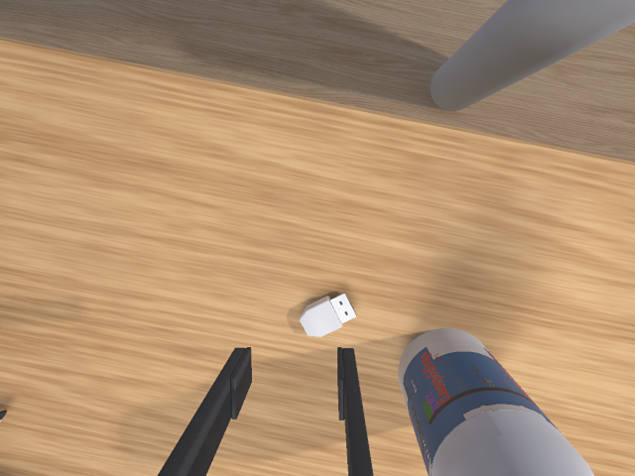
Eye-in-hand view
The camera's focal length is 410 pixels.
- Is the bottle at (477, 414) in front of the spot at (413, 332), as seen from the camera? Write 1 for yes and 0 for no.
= 1
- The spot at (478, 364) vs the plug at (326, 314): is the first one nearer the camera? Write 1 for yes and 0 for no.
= 1
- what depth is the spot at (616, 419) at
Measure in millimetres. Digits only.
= 224
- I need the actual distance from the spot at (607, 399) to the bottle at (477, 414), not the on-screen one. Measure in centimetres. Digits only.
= 13.1
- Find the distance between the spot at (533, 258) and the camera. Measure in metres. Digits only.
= 0.212
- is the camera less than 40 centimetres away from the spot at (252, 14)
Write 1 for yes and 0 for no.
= 0
